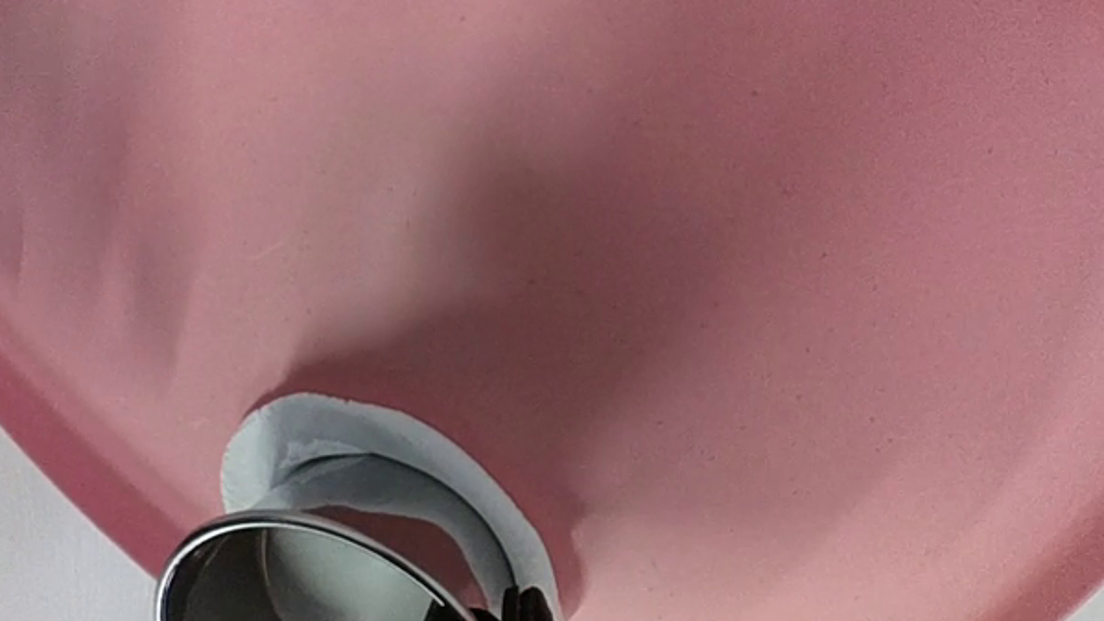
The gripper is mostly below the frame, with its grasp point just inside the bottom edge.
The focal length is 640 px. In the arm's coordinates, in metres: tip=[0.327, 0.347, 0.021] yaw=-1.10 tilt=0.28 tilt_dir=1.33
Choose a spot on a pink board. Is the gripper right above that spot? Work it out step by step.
Pink board: at (668, 172)
Spot straight below the gripper: (529, 560)
Offset right in the image ≈ 0.019 m
Offset up in the image ≈ 0.066 m
Image right, in the arm's axes = (cos(yaw), sin(yaw)) = (cos(-1.10), sin(-1.10)) = (0.454, -0.891)
Image up, in the arm's axes = (-sin(yaw), cos(yaw)) = (0.891, 0.454)
Move = offset right * image right + offset up * image up = 0.019 * (0.454, -0.891) + 0.066 * (0.891, 0.454) = (0.067, 0.013) m
New position = tip + move = (0.327, 0.347) + (0.067, 0.013) = (0.394, 0.360) m
Length of the move = sqrt(0.067^2 + 0.013^2) = 0.068 m
Lined up (within 0.02 m)? 0.068 >= 0.02, so no
